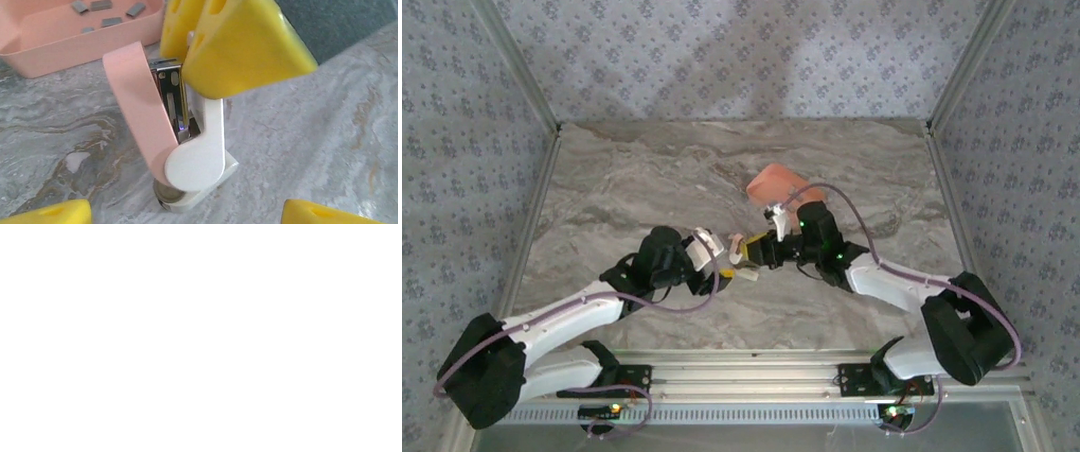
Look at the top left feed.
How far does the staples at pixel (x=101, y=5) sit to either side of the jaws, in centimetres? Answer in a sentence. The arm's lateral step to align the jaws with the staples at pixel (x=101, y=5) is 10.9 centimetres left.
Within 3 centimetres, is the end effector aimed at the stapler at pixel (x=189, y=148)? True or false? True.
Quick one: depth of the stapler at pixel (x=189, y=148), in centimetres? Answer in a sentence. The camera sees the stapler at pixel (x=189, y=148) at a depth of 10.6 centimetres.
